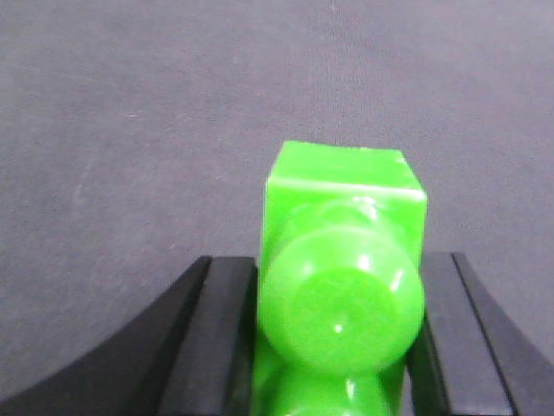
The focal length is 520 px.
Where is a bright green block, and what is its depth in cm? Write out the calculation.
Pixel: (341, 296)
Endpoints: (260, 278), (420, 285)
Apparent size = sqrt((420 - 260)**2 + (285 - 278)**2) = 160 px
True size ~ 2.9 cm
Depth = focal length * true size / apparent size = 520 * 2.9 / 160 = 9.4 cm
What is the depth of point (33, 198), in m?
0.36
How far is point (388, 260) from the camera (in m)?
0.09
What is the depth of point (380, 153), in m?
0.13
